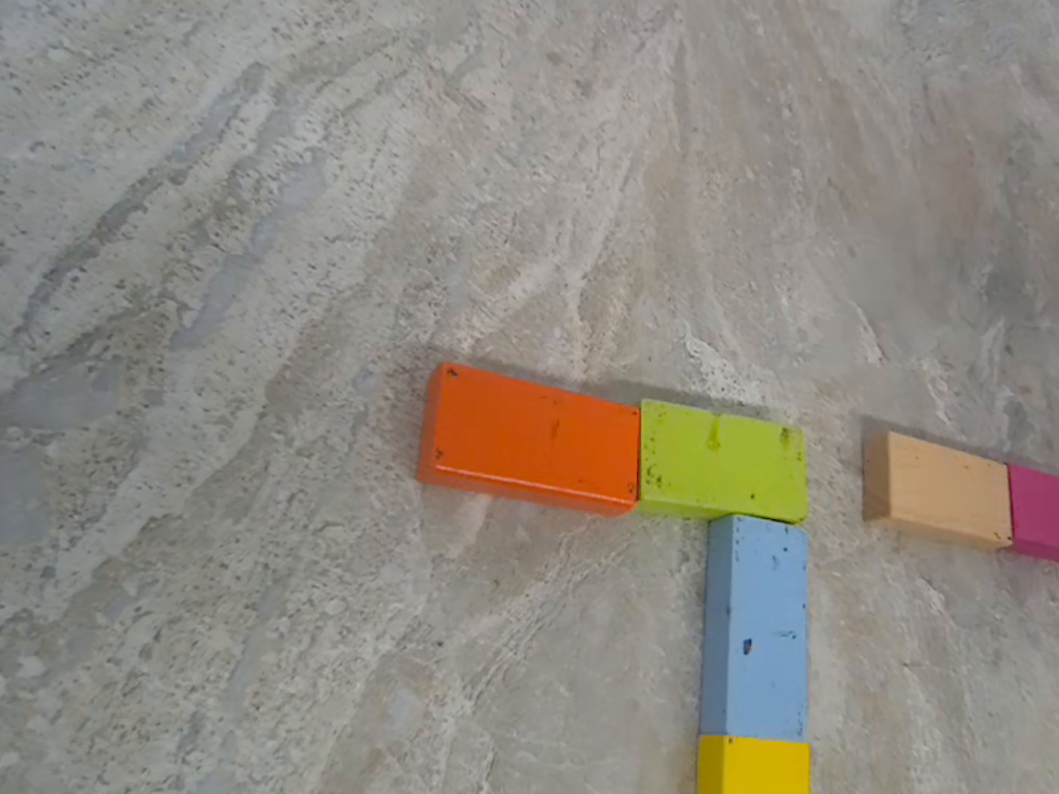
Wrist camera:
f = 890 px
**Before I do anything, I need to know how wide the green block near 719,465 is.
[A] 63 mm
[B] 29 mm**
B

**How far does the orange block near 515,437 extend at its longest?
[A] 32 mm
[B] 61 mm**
B

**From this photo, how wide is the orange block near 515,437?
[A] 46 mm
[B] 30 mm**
B

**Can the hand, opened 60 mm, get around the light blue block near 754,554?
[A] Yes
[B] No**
A

